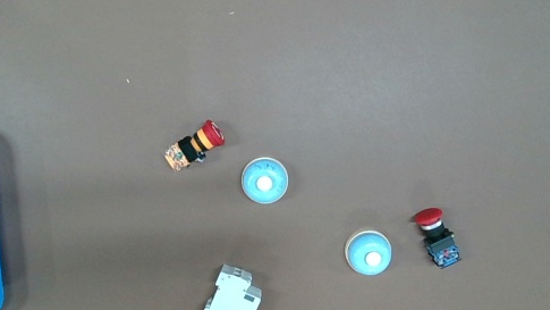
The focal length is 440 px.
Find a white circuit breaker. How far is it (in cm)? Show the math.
Location: (235, 300)
Endpoints: (216, 292), (255, 309)
Apparent span = sqrt((255 - 216)^2 + (309 - 292)^2) = 43 px
Real span ≈ 5.8 cm
Depth = focal length * real span / apparent span = 440 * 5.8 / 43 = 59.3 cm
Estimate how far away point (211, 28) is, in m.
0.584
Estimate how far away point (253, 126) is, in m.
0.601
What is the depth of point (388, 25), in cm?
58.4
